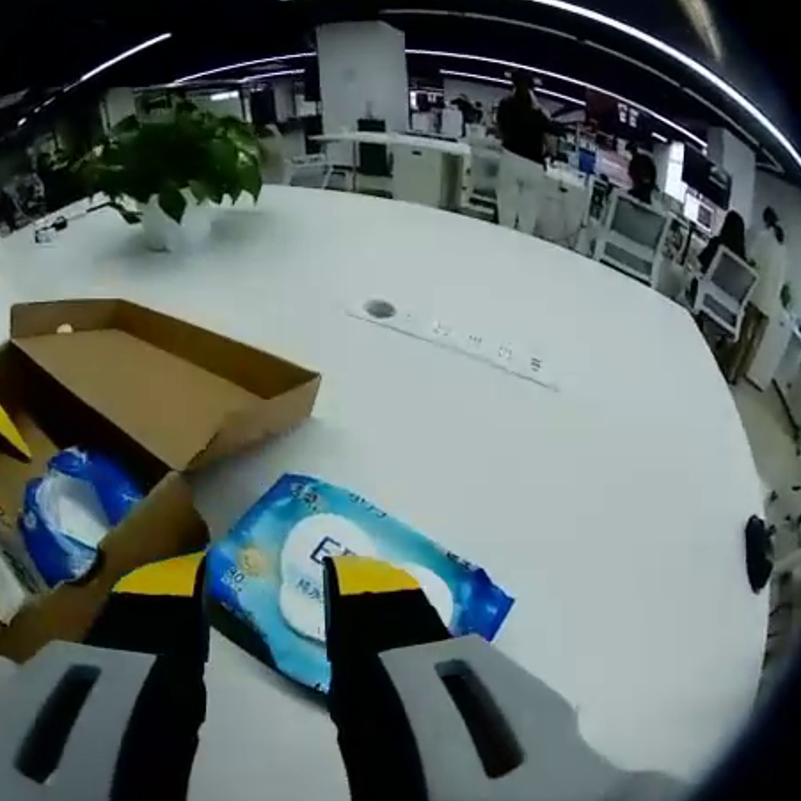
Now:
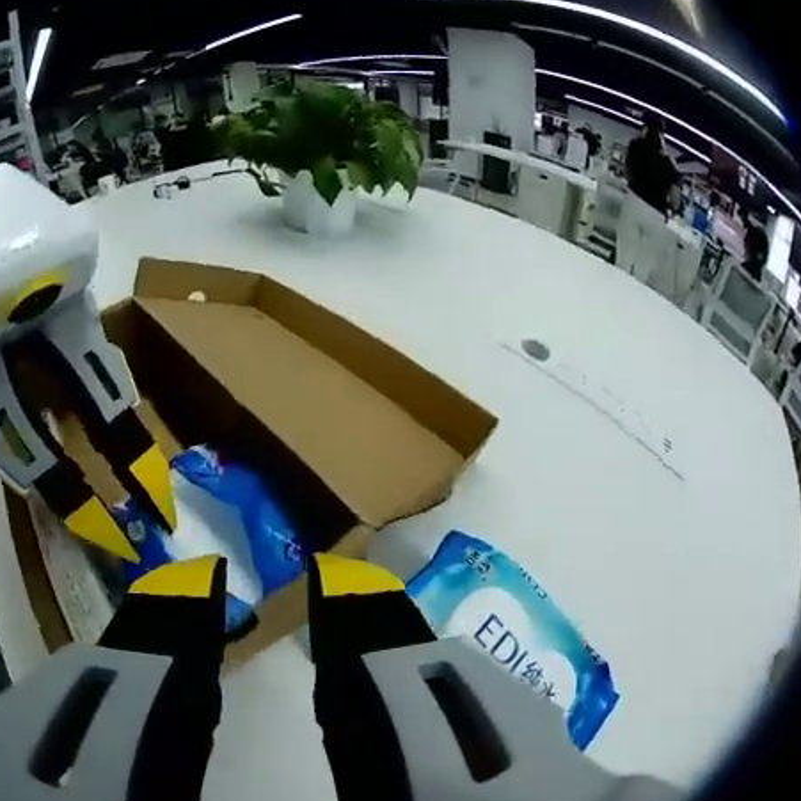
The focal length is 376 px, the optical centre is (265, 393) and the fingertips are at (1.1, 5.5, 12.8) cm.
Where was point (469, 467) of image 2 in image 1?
[305, 421]
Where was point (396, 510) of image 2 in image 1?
[197, 455]
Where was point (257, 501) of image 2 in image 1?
[114, 478]
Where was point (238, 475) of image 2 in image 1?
[101, 463]
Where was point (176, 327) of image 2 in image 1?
[44, 357]
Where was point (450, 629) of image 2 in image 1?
[286, 555]
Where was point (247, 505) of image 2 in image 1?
[106, 482]
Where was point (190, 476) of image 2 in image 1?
[64, 470]
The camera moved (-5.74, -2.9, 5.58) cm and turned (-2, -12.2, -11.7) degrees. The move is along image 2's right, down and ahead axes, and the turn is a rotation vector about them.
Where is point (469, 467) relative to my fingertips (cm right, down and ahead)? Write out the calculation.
Same point in image 1: (305, 421)
Lens distortion: too large to triangulate
Depth ~ 26.4 cm
Right of the camera ~ 16.4 cm
Down from the camera ~ 6.0 cm
From the fingertips = (right, down, depth) - fingertips = (16.4, 6.0, 26.4) - (1.1, 5.5, 12.8) = (15.3, 0.5, 13.6) cm
Would the fingertips close on that exact spot? no
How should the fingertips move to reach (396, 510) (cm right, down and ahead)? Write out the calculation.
Same point in image 1: (197, 455)
Lens distortion: too large to triangulate
Depth ~ 16.6 cm
Right of the camera ~ 6.3 cm
Down from the camera ~ 5.6 cm
From the fingertips = (right, down, depth) - fingertips = (6.3, 5.6, 16.6) - (1.1, 5.5, 12.8) = (5.2, 0.1, 3.8) cm
Would the fingertips close on that exact spot? no
